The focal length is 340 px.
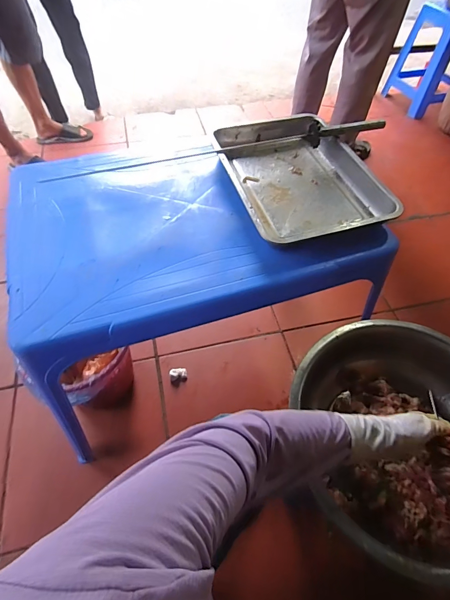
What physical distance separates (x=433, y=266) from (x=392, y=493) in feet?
3.195

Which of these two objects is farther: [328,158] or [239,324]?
[239,324]

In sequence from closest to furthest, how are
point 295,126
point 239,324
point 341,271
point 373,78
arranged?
point 341,271, point 295,126, point 239,324, point 373,78

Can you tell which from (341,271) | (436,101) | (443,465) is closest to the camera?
(443,465)

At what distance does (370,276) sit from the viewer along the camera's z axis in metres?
0.688

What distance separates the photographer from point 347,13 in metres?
1.269

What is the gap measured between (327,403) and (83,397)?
1.782 ft

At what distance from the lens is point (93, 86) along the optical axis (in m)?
1.942

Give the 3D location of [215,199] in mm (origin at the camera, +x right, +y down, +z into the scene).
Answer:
(-19, -216, 732)

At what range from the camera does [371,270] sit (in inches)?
26.54

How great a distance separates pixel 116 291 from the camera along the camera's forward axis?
0.578m

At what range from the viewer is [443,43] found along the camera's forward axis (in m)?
1.790

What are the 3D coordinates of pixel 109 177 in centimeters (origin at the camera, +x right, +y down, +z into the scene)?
(-25.0, -26.7, 73.4)

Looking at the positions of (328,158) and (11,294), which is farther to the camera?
(328,158)

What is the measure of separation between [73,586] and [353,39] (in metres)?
1.713

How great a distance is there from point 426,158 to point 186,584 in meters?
2.126

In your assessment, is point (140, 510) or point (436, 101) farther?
point (436, 101)

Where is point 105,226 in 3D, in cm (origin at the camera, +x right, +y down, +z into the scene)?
(-23.4, -14.3, 66.2)

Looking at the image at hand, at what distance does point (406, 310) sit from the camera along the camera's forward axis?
1164mm

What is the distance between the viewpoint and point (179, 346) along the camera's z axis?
3.516 ft

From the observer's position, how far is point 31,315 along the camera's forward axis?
543 mm

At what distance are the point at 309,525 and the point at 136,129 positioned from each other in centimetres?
188.7

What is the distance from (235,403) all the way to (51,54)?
2.019 metres
